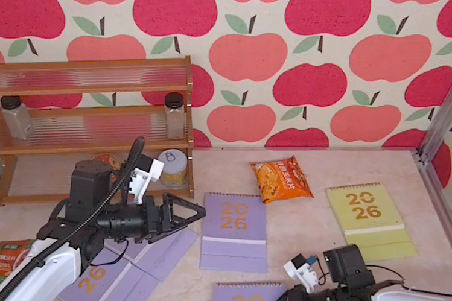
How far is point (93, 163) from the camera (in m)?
0.693
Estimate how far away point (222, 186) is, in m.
1.159
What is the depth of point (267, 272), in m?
0.996
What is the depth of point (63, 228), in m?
0.636
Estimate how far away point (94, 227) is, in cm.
67.1
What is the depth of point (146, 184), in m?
0.747
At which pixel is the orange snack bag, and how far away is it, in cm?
(279, 180), 110.7 cm
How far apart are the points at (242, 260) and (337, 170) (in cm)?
39.6
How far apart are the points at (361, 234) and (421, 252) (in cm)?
13.5
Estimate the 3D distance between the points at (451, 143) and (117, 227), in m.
0.940
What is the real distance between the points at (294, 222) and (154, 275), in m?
0.369
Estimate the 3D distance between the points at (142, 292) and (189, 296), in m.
0.104
